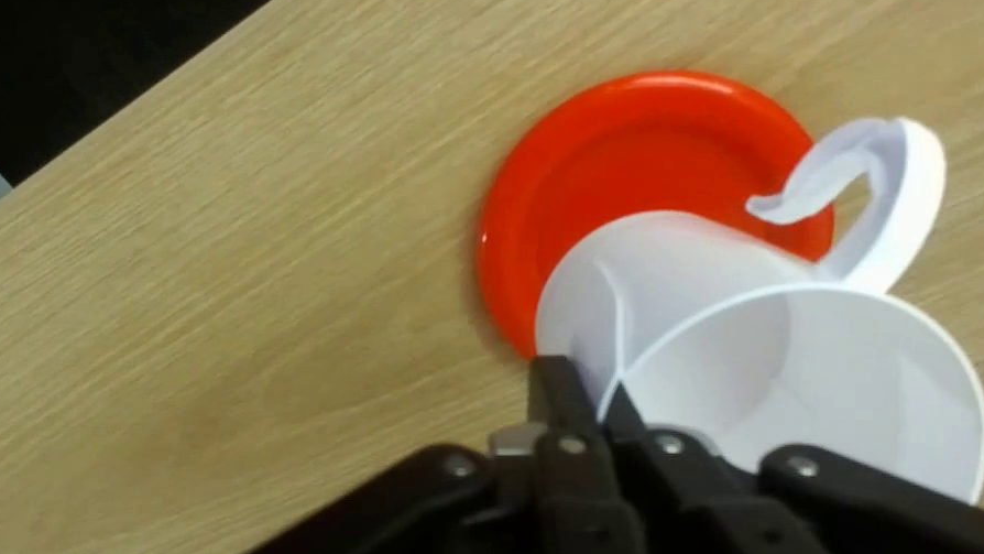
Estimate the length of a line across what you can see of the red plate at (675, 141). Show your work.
True size ≈ 13.0 cm
Opposite edges: (478, 250), (809, 137)
Size in the image = √((809 − 478)² + (250 − 137)²) = 350 px
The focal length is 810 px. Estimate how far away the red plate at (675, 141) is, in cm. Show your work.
Distance = focal length × true size / size in the image = 810 × 13.0 / 350 = 30.1 cm
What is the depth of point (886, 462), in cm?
17.8
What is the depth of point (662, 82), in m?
0.29
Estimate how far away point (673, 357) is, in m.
0.21
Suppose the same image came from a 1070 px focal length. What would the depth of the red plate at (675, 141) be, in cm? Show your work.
Distance = focal length × true size / size in the image = 1070 × 13.0 / 350 = 39.7 cm
